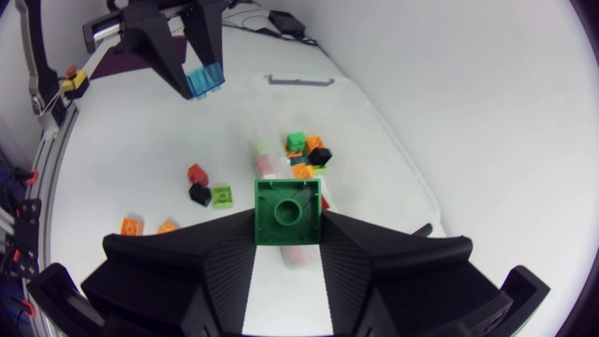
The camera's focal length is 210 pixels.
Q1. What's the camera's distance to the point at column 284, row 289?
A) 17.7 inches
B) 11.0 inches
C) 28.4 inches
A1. B

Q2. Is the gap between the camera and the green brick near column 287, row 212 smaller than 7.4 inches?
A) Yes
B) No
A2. A

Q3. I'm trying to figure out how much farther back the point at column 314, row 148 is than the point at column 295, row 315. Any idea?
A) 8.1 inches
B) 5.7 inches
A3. B

